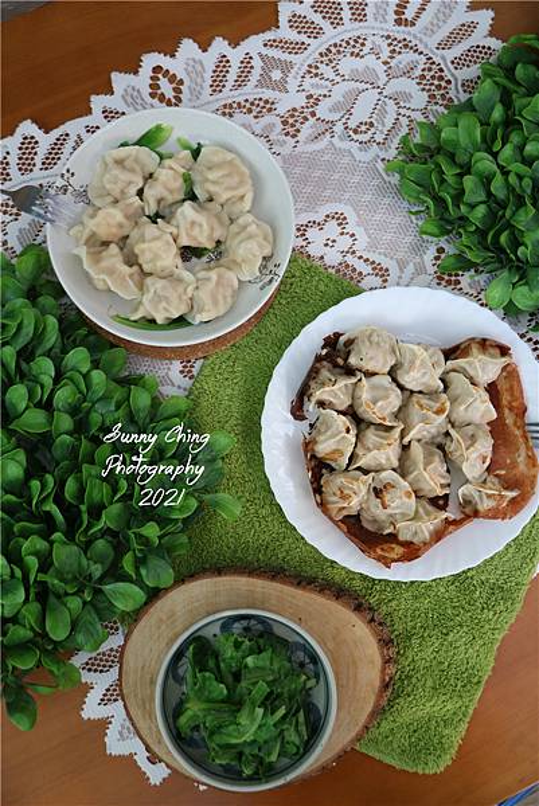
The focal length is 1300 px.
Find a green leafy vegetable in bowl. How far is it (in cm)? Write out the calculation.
Location: (246, 701)
Opposite edges: (215, 638), (276, 762)
Apparent size = √((276 - 215)² + (762 - 638)²) = 138 px
Real size ≈ 11.2 cm
Distance = focal length × real size / apparent size = 1300 × 11.2 / 138 = 105.5 cm
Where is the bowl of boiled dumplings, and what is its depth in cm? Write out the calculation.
Location: (174, 227)
Opposite edges: (79, 308), (262, 147)
Apparent size = √((262 - 79)² + (308 - 147)²) = 244 px
Real size ≈ 21.4 cm
Distance = focal length × real size / apparent size = 1300 × 21.4 / 244 = 114.0 cm
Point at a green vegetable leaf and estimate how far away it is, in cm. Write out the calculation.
Location: (57, 618)
Opposite edges: (51, 593), (61, 640)
Apparent size = √((61 - 51)² + (640 - 593)²) = 48 px
Real size ≈ 3.8 cm
Distance = focal length × real size / apparent size = 1300 × 3.8 / 48 = 102.9 cm
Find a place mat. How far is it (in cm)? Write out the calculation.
Location: (278, 597)
Opposite edges: (125, 640), (391, 656)
Apparent size = √((391 - 125)² + (656 - 640)²) = 266 px
Real size ≈ 22.6 cm
Distance = focal length × real size / apparent size = 1300 × 22.6 / 266 = 110.5 cm
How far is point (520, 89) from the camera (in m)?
1.152
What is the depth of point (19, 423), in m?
1.059
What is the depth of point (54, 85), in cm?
119.5
